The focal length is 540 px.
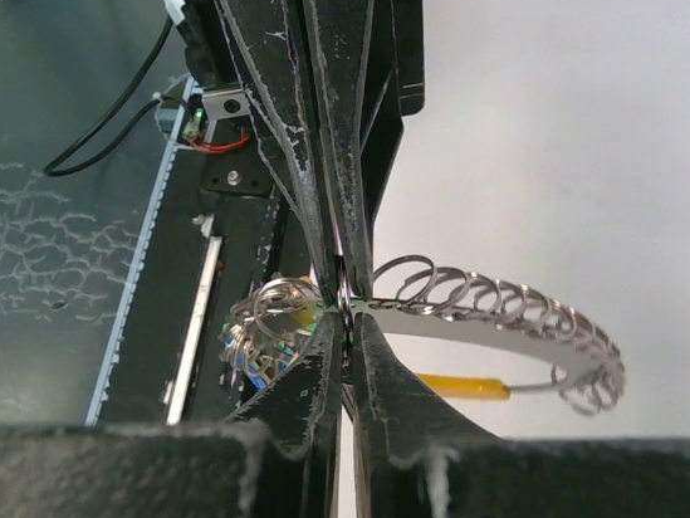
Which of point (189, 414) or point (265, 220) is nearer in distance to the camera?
point (189, 414)

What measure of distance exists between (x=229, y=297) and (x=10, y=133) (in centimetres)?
31.7

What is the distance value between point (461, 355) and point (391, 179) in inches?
7.21

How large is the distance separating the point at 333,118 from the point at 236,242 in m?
0.389

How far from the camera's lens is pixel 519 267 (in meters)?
0.484

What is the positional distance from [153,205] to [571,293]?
40.0cm

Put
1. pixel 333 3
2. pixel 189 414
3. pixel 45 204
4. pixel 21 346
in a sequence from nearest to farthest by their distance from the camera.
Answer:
pixel 333 3, pixel 189 414, pixel 21 346, pixel 45 204

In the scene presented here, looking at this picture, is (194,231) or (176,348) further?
(194,231)

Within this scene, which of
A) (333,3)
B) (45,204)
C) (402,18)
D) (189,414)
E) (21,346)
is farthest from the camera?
(45,204)

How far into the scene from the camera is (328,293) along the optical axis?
143mm

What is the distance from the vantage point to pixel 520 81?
56.3 cm

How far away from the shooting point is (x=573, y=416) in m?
0.431

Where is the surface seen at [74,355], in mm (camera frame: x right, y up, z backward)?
(-240, -85, -481)

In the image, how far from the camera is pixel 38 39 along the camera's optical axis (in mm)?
633

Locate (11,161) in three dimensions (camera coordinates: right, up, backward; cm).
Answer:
(-34.8, 10.2, -56.7)

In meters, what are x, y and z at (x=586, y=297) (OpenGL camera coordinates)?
(0.211, -0.034, -0.469)

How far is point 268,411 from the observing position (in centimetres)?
8.3

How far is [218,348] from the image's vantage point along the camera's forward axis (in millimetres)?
474

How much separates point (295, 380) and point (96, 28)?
67.3 centimetres

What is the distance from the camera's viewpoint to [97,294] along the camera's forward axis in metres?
0.501

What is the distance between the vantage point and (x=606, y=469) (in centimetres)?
3.2

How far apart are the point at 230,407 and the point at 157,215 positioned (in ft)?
0.663

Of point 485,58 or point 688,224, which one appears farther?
point 485,58
